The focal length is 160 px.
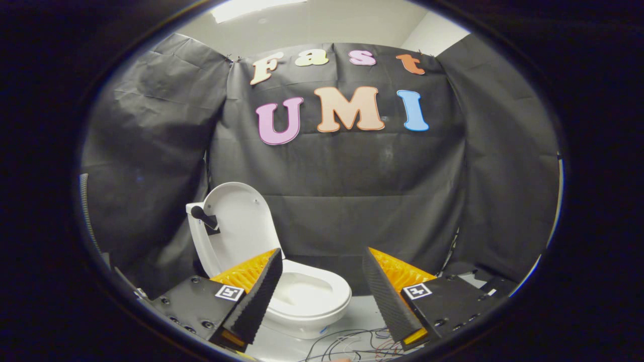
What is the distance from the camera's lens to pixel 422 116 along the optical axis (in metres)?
0.717

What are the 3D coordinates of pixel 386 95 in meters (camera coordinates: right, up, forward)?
(0.333, 0.582, 0.725)

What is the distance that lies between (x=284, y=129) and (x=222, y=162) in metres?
0.449

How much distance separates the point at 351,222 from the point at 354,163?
344mm

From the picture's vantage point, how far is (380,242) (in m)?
0.805

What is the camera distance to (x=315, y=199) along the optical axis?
2.719 feet

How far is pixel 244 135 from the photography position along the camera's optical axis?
85.7cm

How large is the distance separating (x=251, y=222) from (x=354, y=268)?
626 millimetres

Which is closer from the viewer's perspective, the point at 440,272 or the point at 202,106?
the point at 202,106

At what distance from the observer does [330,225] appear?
824mm

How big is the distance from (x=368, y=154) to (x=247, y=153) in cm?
67.2

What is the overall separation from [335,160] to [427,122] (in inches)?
22.95

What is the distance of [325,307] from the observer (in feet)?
1.051

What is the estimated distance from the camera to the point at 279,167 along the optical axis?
84.9 centimetres

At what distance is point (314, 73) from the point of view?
2.437 ft

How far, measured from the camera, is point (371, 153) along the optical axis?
770 millimetres

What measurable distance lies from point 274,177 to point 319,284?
0.639 metres

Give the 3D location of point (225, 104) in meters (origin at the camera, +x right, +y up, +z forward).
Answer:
(-0.683, 0.648, 0.830)

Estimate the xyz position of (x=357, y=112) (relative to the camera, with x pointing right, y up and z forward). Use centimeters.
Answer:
(16.4, 44.1, 75.0)
